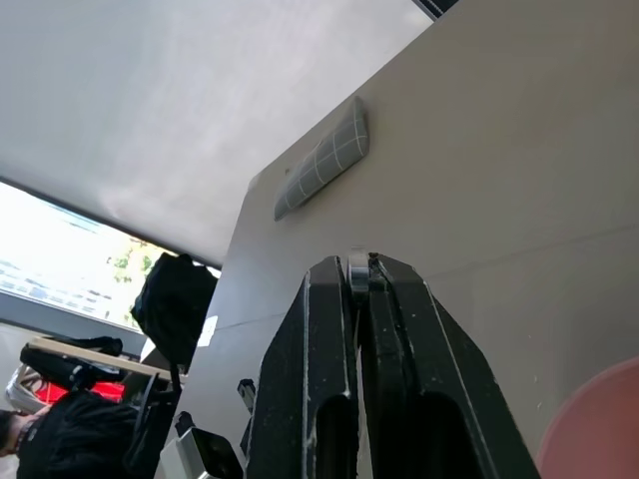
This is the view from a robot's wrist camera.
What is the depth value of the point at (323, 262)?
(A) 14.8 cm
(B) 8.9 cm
(B) 8.9 cm
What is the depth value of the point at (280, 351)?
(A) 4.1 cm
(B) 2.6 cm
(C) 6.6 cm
(C) 6.6 cm
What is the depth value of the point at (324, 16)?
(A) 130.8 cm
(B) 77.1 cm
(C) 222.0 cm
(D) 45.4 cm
(B) 77.1 cm
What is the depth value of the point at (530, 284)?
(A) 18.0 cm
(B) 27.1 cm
(B) 27.1 cm
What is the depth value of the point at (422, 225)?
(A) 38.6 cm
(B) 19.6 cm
(A) 38.6 cm
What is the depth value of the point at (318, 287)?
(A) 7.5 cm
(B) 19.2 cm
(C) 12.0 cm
(A) 7.5 cm
